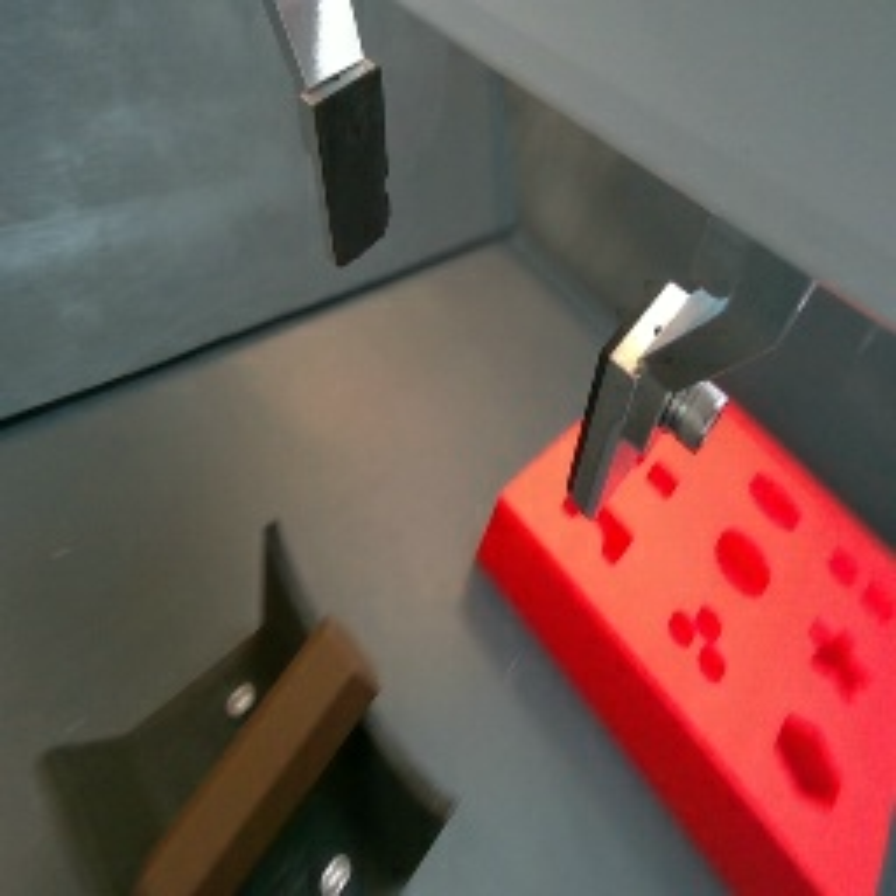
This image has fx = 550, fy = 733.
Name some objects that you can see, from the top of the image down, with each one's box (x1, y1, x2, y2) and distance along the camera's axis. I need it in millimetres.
- red shape sorting block: [480, 406, 896, 896], 323 mm
- brown wooden block: [133, 620, 378, 896], 205 mm

